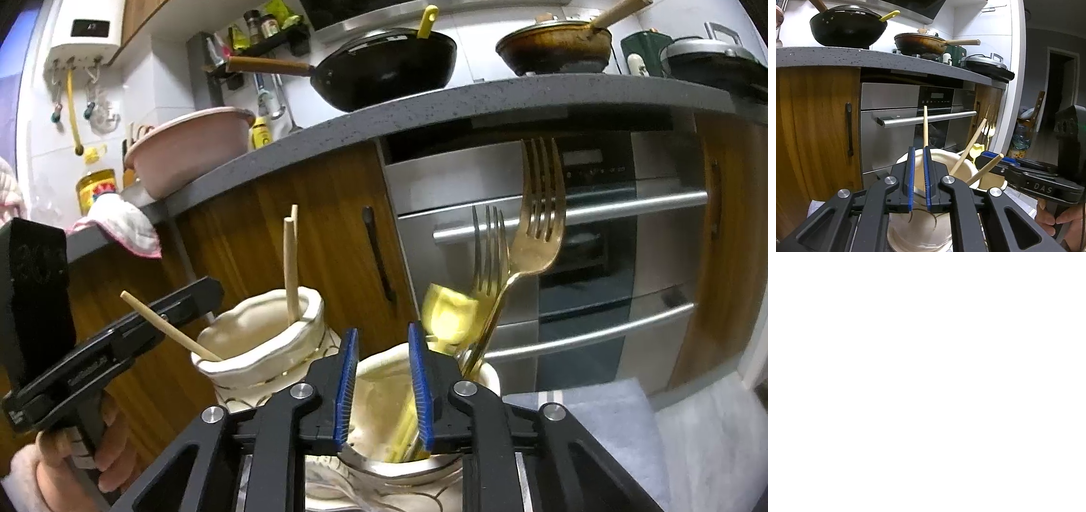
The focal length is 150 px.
Distance to the spot at pixel (1013, 150) exceeds distance to the spot at pixel (834, 108) by how much (centimetres)? Leave out the unit. 108.7
Report the depth value at the spot at pixel (895, 192). (in centimetres) Leave out the unit. 7.7
Checking: how far is the spot at pixel (791, 78) from my camera right now (centimetres)? Leave out the unit. 21.1
How far is the spot at pixel (844, 10) from where the picture was taken (centimetres)? Leave out the unit. 32.9
